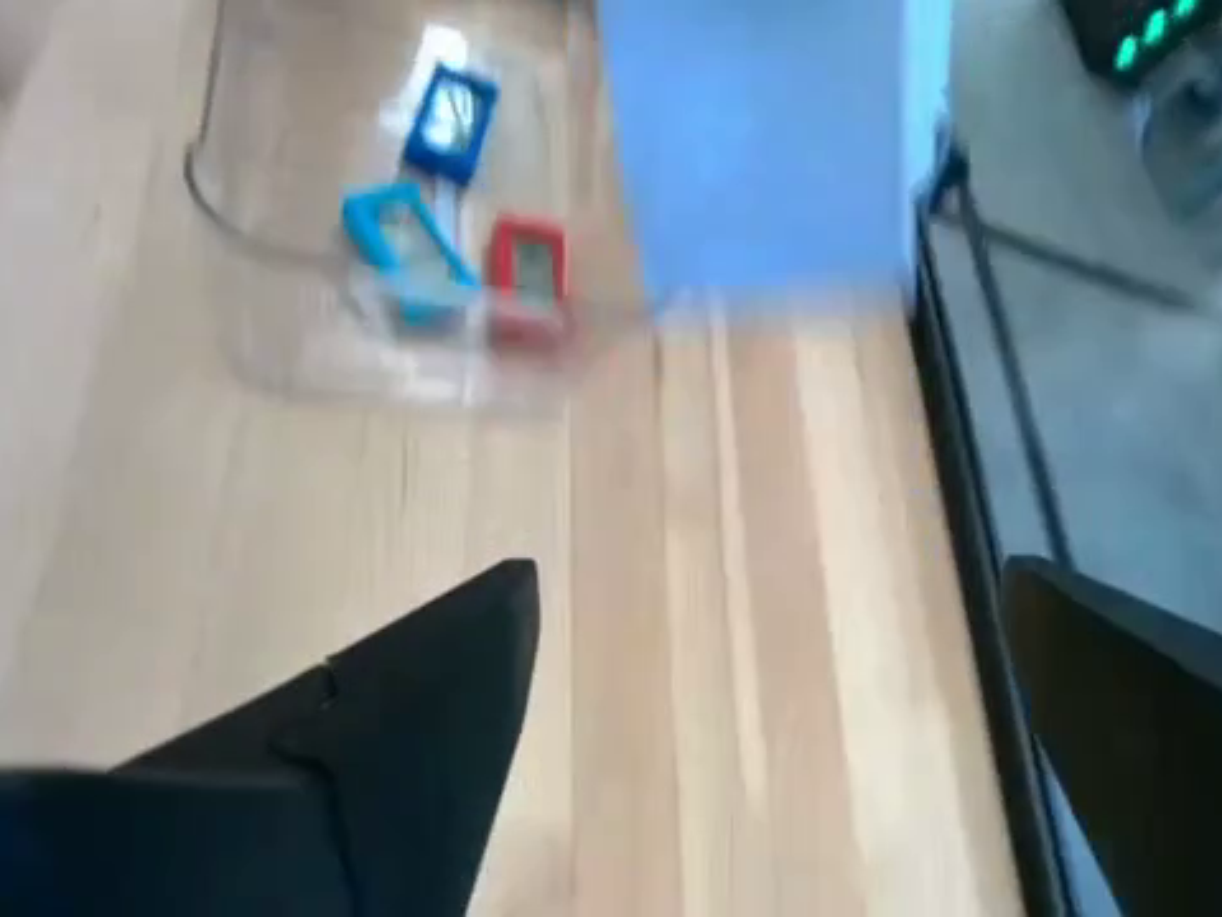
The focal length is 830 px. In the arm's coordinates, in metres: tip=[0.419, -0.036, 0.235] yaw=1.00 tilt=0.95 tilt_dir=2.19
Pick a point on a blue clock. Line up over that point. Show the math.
Blue clock: pixel (459, 100)
Where the gripper would land: (412, 790)
Offset right in the image ≈ -0.037 m (measured parallel to the ground, though from here the point appears right of the landing spot)
Offset up in the image ≈ 0.327 m
Image right, in the arm's axes = (cos(yaw), sin(yaw)) = (cos(1.00), sin(1.00)) = (0.540, 0.841)
Image up, in the arm's axes = (-sin(yaw), cos(yaw)) = (-0.841, 0.540)
Move = offset right × image right + offset up × image up = -0.037 × (0.540, 0.841) + 0.327 × (-0.841, 0.540) = (-0.295, 0.145) m
New position = tip + move = (0.419, -0.036) + (-0.295, 0.145) = (0.124, 0.109) m
Distance to move = √((-0.295)² + 0.145²) = 0.329 m
Lined up already (within 0.02 m)? 0.329 ≥ 0.02, so no
